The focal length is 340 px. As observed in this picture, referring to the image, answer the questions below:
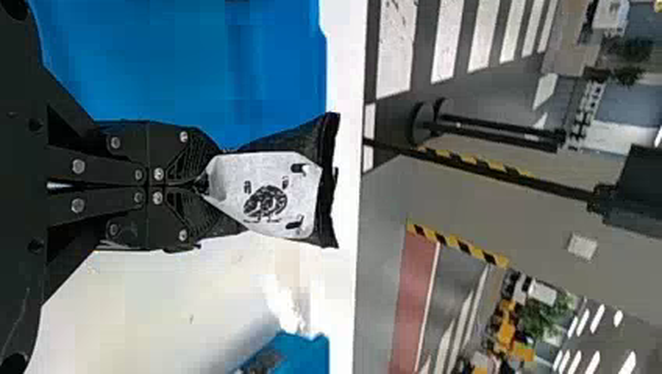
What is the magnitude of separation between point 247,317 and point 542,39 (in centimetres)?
606.2

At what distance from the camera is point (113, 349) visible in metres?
0.34

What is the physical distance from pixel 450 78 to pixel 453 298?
3.80 metres

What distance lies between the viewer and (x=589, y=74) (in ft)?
34.92

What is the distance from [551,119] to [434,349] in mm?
6238

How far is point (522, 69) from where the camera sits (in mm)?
4515

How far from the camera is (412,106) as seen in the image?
7.794 feet

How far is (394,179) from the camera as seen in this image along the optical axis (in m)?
2.46

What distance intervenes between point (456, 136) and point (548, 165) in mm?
723

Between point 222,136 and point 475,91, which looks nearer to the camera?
point 222,136

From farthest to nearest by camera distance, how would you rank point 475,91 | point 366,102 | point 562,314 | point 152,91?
point 562,314 → point 475,91 → point 366,102 → point 152,91

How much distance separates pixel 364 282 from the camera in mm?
2578

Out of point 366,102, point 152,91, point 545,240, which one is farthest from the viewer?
point 545,240

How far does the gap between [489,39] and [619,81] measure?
9.91m

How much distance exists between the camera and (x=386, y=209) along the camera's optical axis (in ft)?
8.23

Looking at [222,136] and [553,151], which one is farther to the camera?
[553,151]

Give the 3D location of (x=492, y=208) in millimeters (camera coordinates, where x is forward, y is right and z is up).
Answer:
(2333, 1117, -155)

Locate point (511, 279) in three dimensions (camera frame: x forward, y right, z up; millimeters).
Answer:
(9688, 5193, -2722)

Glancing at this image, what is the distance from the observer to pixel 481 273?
661.1 cm

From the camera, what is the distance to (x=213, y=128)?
0.36 metres

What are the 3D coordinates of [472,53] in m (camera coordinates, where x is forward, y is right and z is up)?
(2.961, 1.242, 1.169)

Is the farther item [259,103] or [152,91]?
[259,103]

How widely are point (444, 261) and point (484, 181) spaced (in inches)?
83.70
